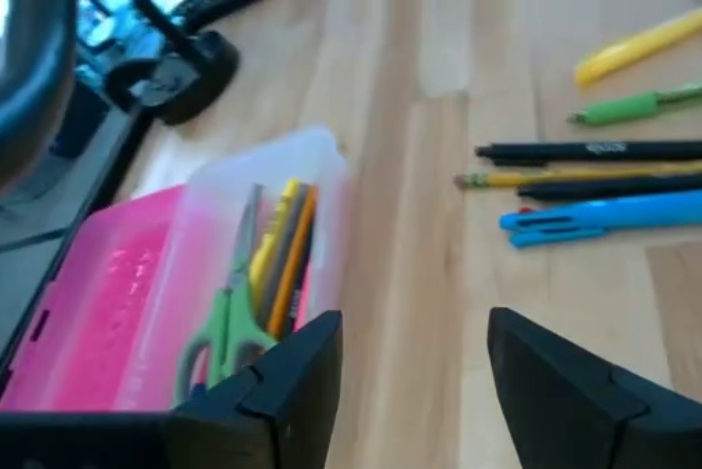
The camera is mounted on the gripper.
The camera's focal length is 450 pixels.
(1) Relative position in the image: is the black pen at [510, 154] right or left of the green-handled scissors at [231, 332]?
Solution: Right.
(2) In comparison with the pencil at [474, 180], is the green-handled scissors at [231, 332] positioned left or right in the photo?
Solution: Left.
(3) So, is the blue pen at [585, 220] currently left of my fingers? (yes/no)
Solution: No.
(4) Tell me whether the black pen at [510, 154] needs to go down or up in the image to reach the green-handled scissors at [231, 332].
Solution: Down.
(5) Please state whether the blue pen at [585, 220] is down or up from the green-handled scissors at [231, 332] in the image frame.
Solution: Up.
